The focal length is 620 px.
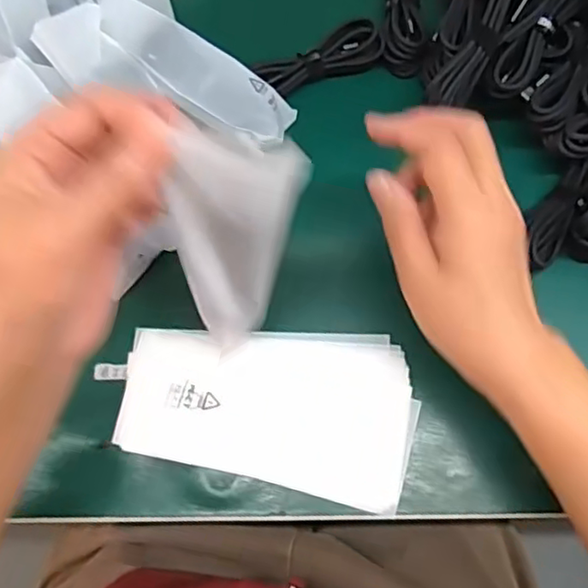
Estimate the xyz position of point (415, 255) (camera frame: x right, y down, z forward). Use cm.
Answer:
(5.9, -1.9, 30.1)

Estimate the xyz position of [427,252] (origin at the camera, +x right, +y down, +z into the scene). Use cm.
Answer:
(6.5, -2.0, 29.9)

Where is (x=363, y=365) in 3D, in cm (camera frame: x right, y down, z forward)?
(4.4, 4.5, 39.2)

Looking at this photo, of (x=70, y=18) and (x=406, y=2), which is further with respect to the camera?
(x=406, y=2)

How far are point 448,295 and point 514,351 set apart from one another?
0.04 metres

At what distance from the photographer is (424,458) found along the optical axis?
0.37m

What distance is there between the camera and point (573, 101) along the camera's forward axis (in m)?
0.39

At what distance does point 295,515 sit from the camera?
14.72 inches

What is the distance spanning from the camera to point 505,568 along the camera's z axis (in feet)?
1.60

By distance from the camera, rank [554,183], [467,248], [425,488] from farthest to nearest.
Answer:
[554,183] → [425,488] → [467,248]

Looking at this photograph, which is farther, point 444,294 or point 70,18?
point 70,18

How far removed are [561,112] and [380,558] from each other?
0.34 metres

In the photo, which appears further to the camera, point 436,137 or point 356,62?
point 356,62

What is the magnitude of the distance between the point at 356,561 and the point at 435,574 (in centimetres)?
6.6

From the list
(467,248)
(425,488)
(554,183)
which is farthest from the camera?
(554,183)

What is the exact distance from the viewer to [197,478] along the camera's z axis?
14.91 inches

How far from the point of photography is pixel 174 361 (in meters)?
0.40

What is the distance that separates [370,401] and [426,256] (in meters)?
0.12

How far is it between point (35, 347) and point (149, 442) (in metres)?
0.15

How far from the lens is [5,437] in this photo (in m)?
0.26

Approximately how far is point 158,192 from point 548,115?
0.26m

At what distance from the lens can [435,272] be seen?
29.7 cm

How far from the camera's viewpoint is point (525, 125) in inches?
16.10
